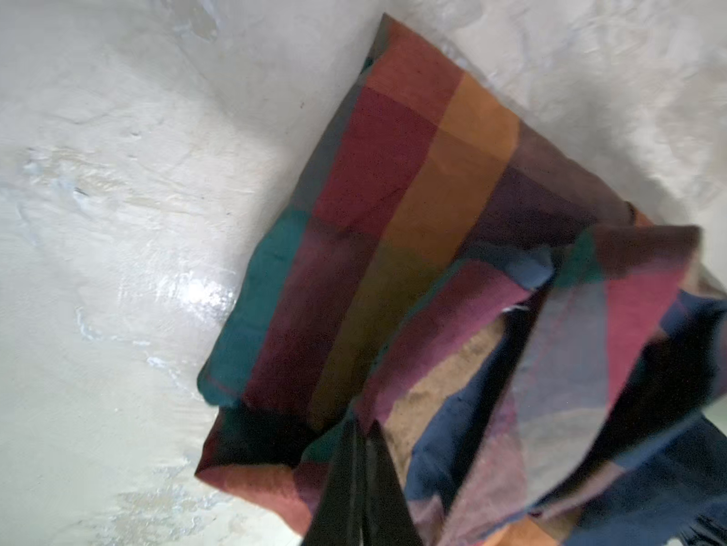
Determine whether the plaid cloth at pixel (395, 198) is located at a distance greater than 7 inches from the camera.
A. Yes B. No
B

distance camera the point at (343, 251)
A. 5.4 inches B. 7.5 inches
A

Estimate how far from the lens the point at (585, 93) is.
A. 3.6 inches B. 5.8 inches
B

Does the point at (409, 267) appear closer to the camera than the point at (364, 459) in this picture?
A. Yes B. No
B

